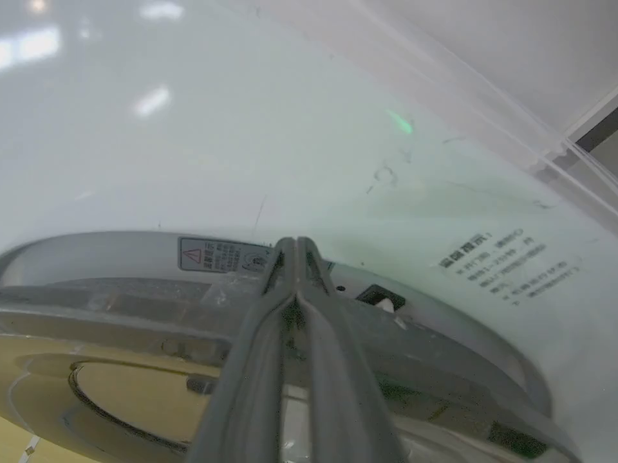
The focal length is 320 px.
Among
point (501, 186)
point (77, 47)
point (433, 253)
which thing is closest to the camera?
point (77, 47)

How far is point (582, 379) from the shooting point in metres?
0.180

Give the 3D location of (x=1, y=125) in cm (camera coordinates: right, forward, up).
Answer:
(-11.2, 10.5, 3.9)

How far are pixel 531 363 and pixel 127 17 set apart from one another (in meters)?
0.225

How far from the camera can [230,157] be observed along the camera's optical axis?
0.105 meters

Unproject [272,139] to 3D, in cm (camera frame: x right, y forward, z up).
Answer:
(-1.2, 9.9, 2.9)

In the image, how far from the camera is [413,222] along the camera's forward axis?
117 mm

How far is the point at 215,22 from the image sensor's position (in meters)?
0.079

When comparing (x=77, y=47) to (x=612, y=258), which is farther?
(x=612, y=258)

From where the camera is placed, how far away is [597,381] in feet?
0.592

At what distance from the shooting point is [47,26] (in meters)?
0.082

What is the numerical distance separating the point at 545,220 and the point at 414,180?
0.164ft

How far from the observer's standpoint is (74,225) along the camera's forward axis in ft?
0.442

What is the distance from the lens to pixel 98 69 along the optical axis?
8.8 centimetres

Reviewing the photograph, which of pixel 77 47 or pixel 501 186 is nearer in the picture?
pixel 77 47

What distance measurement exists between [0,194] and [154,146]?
8.9 centimetres
